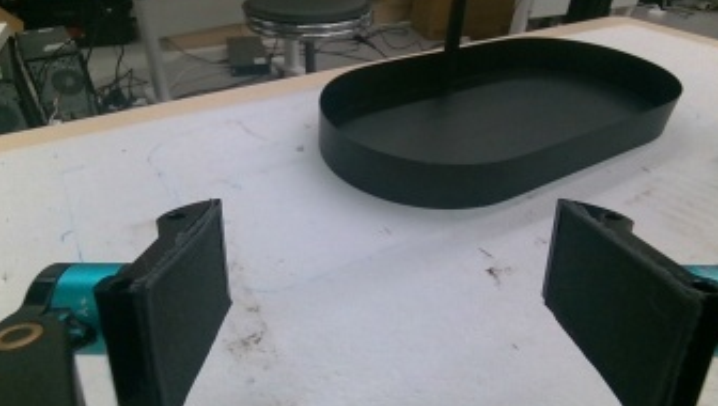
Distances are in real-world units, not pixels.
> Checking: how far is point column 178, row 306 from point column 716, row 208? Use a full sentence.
Taking depth into account, point column 178, row 306 and point column 716, row 208 are 34.4 cm apart.
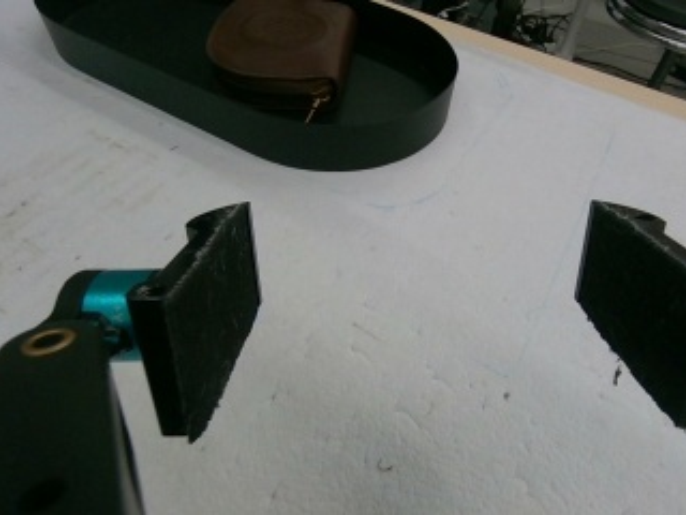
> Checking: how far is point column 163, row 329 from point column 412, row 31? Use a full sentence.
Taking depth into account, point column 163, row 329 and point column 412, row 31 are 30.7 cm apart.
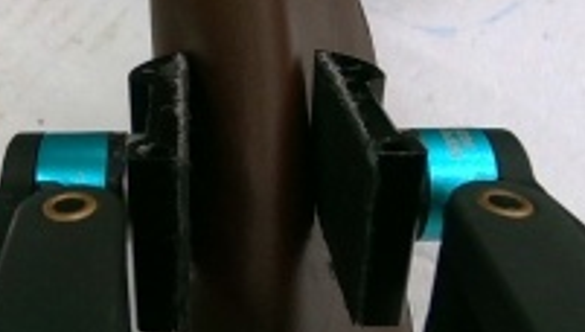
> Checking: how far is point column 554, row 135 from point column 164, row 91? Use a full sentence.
Taking depth into account, point column 554, row 135 and point column 164, row 91 are 15.4 cm apart.
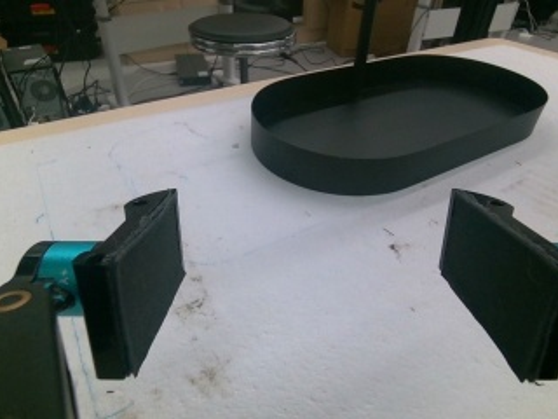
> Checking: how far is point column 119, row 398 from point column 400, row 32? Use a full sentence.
Taking depth into account, point column 119, row 398 and point column 400, row 32 are 238.9 cm apart.
